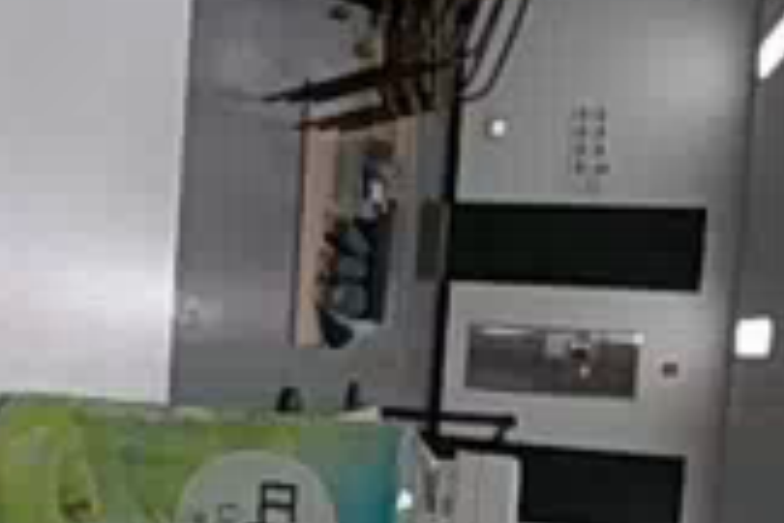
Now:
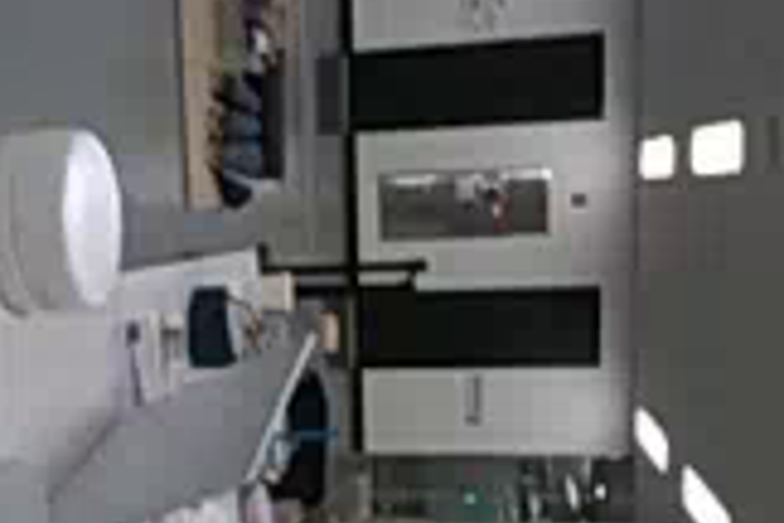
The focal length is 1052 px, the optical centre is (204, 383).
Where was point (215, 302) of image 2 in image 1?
hidden
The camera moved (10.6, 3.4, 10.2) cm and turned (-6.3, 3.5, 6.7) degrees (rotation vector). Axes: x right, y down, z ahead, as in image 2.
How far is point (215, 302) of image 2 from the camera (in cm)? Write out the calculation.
In image 1: hidden, so can't triangulate
Estimated depth ≈ 142.6 cm
